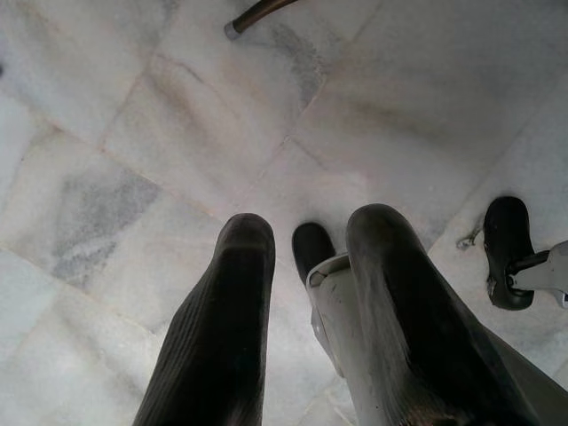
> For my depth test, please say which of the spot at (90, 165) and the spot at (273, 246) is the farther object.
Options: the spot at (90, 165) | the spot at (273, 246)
the spot at (90, 165)
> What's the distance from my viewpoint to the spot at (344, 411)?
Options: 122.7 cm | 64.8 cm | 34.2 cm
64.8 cm
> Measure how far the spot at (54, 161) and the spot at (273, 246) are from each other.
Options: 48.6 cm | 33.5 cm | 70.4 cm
70.4 cm
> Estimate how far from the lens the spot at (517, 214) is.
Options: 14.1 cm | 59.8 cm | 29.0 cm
59.8 cm
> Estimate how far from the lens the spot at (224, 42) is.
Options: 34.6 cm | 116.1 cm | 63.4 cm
63.4 cm
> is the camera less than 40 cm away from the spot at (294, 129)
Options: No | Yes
No
